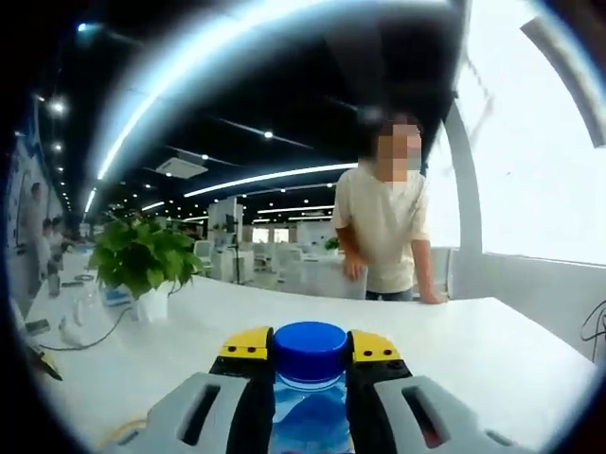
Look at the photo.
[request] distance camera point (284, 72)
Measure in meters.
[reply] ~1.81 m
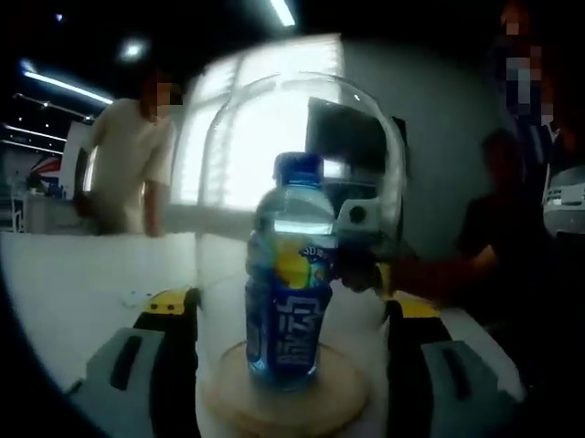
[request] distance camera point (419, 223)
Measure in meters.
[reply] ~1.06 m
